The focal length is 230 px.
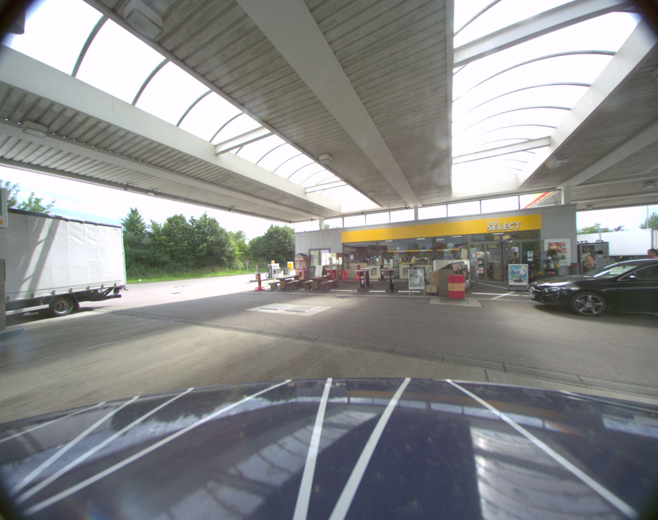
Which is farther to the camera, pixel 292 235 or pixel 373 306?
pixel 292 235

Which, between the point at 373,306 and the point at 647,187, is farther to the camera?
the point at 647,187

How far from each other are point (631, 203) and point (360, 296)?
21.7 m

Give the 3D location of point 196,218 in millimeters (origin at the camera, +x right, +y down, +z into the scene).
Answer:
(-17882, -5939, 30913)

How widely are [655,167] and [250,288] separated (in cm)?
2093

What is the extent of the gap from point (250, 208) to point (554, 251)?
16503 mm

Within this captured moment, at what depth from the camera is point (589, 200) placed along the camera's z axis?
48.3 ft

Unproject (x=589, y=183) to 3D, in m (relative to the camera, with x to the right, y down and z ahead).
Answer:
(12.57, -3.80, 11.19)

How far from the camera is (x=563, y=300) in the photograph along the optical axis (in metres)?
6.15

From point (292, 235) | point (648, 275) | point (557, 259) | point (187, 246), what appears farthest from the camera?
point (292, 235)

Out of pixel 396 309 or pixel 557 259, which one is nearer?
pixel 396 309

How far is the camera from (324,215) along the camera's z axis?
1688 centimetres

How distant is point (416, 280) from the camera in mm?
10182

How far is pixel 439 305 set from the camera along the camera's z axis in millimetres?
8399

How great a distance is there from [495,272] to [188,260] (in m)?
32.8

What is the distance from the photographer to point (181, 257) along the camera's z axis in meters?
29.3

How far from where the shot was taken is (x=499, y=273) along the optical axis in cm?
1469

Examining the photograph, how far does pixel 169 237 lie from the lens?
3057cm

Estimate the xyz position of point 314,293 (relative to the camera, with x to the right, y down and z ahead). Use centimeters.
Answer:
(-87, 172, 1294)

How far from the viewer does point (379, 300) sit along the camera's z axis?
32.8 ft

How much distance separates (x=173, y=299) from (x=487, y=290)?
16.8m

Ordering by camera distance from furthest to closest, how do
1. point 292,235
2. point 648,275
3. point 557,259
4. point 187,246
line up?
point 292,235 → point 187,246 → point 557,259 → point 648,275

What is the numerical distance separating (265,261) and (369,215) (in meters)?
28.2
